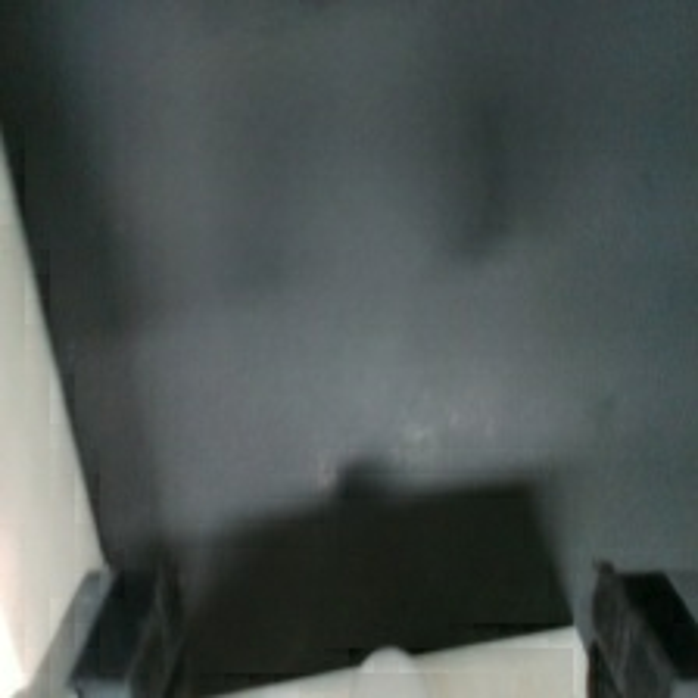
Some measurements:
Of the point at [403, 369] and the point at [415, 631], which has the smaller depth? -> point at [403, 369]
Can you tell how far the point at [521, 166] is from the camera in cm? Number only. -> 9.9
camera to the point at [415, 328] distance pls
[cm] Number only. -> 10.7
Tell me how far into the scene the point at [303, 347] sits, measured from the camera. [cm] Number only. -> 10.5
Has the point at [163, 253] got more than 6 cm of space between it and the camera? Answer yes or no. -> Yes.
